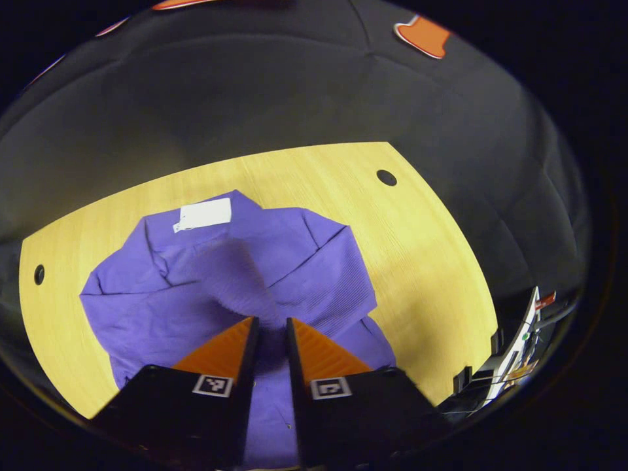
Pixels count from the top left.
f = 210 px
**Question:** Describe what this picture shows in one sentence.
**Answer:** A gripper with orange and black fingers reaches over a purple garment lying on a light wooden table, with dark fabric behind it.

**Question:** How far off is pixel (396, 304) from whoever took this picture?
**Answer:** 34.0 cm

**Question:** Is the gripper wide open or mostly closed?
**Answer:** Mostly closed

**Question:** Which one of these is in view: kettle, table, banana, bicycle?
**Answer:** Table

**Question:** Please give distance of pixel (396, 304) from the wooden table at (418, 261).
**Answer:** 11.7 cm

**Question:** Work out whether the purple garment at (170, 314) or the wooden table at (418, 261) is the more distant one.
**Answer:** the wooden table

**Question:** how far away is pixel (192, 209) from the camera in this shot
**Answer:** 32.9 cm

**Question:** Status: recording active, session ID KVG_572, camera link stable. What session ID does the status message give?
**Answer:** KVG_572

